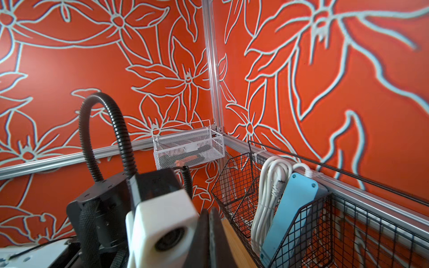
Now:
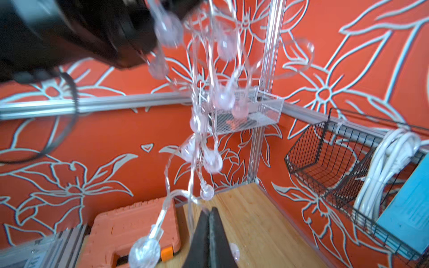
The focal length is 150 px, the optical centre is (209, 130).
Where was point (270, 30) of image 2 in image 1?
[212, 81]
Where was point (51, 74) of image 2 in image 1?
moved
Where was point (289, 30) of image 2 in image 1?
[223, 79]
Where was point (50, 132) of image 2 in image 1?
[25, 188]
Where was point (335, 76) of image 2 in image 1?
[251, 114]
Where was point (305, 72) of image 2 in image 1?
[237, 111]
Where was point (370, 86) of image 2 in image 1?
[269, 120]
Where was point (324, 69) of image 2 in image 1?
[245, 108]
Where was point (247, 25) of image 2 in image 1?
[190, 80]
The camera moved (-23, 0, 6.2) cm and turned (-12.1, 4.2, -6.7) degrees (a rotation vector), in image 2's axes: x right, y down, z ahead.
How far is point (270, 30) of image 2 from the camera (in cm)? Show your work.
Match in image 1: (212, 81)
Lens distortion: small, but non-square pixels can throw off triangulation
Estimated depth ≈ 54.8 cm
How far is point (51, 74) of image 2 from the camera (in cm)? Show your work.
Match in image 1: it moved, so can't triangulate
Estimated depth ≈ 10.1 cm
